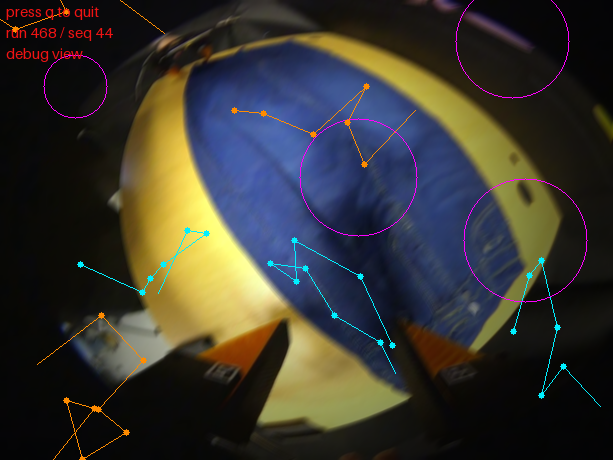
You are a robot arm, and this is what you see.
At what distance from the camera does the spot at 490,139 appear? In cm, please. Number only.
24.5
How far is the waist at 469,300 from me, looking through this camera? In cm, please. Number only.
17.1
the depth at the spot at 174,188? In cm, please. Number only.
23.7
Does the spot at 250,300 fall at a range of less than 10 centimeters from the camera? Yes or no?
no
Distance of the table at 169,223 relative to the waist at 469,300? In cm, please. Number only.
39.2
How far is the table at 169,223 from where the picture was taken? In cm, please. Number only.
22.7
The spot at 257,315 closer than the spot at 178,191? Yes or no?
yes
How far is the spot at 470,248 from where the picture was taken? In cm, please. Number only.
18.7
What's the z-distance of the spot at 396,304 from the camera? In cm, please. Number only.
18.7
